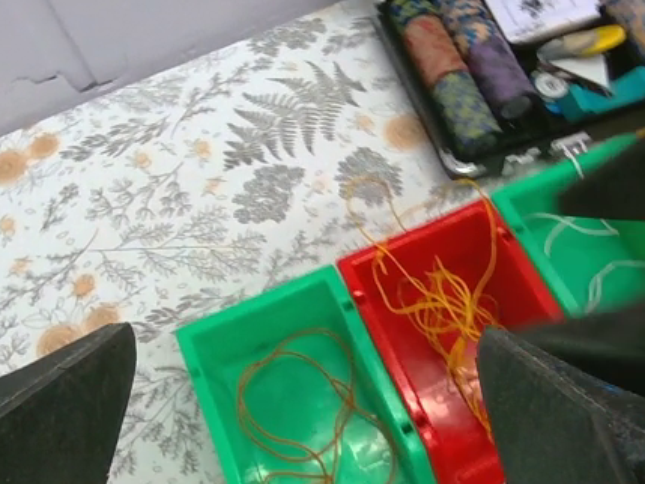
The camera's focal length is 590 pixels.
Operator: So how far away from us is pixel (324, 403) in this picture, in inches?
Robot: 17.5 inches
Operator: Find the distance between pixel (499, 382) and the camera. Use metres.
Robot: 0.132 metres
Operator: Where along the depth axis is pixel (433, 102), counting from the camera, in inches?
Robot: 20.6 inches
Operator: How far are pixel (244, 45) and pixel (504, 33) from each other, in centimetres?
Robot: 25.6 centimetres
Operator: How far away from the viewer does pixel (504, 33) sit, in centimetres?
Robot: 55.8 centimetres
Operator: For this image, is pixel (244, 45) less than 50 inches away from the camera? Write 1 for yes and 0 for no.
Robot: 1
